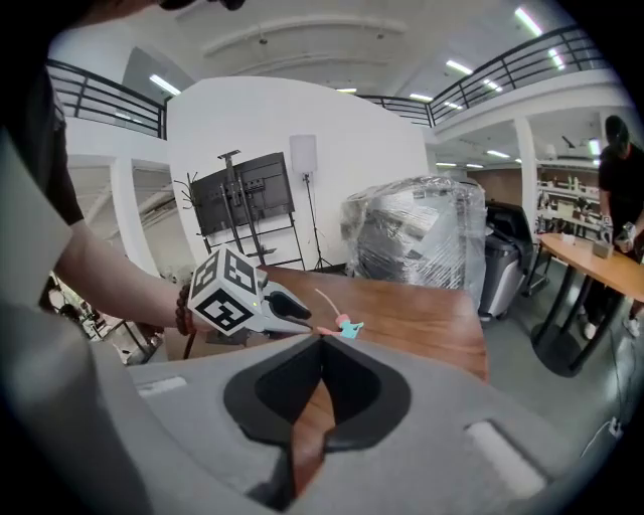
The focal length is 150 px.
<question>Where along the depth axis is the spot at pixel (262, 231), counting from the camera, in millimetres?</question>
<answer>About 1736 mm.</answer>
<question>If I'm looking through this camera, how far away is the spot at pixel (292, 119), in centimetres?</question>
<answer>About 140.8 cm.</answer>
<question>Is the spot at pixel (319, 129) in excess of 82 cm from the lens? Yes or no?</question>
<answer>Yes.</answer>
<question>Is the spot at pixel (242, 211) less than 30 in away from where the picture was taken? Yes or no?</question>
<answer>No.</answer>
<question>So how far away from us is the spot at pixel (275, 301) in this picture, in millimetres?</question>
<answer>About 263 mm.</answer>
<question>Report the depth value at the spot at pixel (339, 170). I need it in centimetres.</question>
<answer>About 165.2 cm.</answer>
